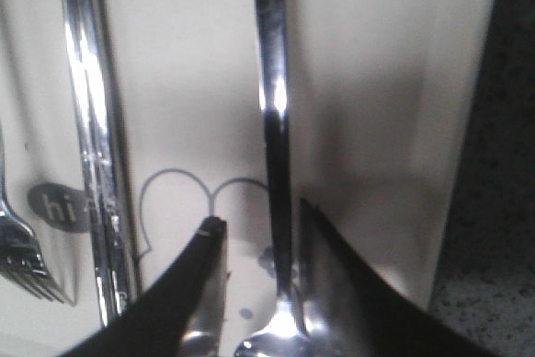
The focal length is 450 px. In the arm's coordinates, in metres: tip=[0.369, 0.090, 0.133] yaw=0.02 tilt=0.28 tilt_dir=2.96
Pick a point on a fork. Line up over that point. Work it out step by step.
Fork: pixel (6, 241)
Where the gripper would land: (279, 225)
Error right in the image ≈ -0.088 m
Error up in the image ≈ -0.012 m
Image right, in the arm's axes = (cos(yaw), sin(yaw)) = (cos(0.02), sin(0.02)) = (1.000, 0.020)
Image up, in the arm's axes = (-sin(yaw), cos(yaw)) = (-0.020, 1.000)
Move = error right · image right + error up · image up = -0.088 · (1.000, 0.020) + (-0.012) · (-0.020, 1.000) = (-0.088, -0.014) m
Goal = tip + move = (0.369, 0.090) + (-0.088, -0.014) = (0.281, 0.076) m
Distance to move = √((-0.088)² + (-0.014)²) = 0.089 m
Lined up already (within 0.02 m)? 0.089 ≥ 0.02, so no
